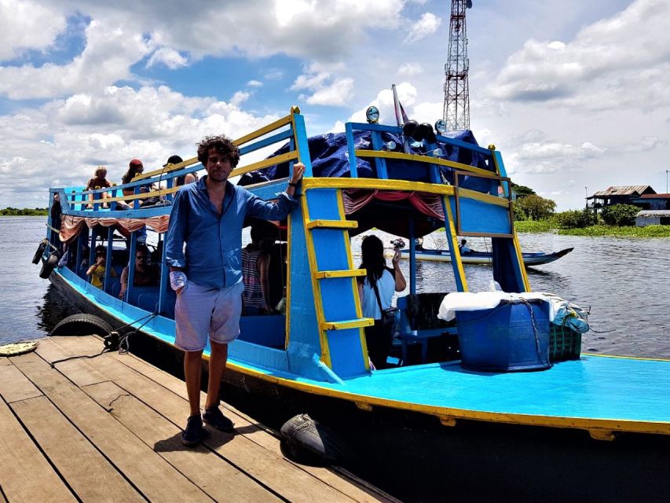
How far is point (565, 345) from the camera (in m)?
4.422
